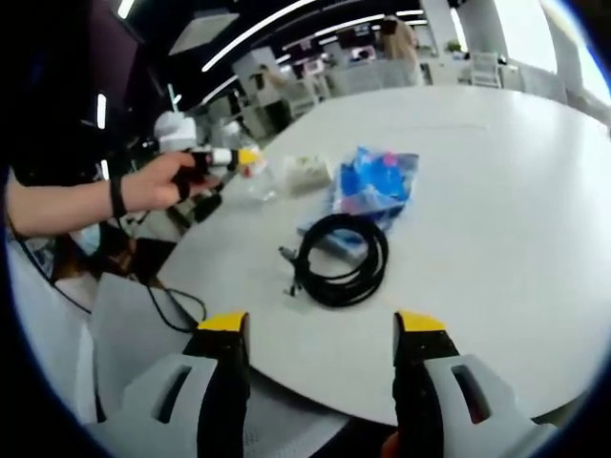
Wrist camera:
pixel x=311, y=205 depth (centimeters): 34.8
measured distance pixel x=360, y=143 to pixel x=383, y=288 (centimeters): 36.7
line length pixel x=331, y=224 to pixel x=271, y=68 (centimeters): 421.6
distance camera to pixel x=314, y=167 (centimeters): 34.7
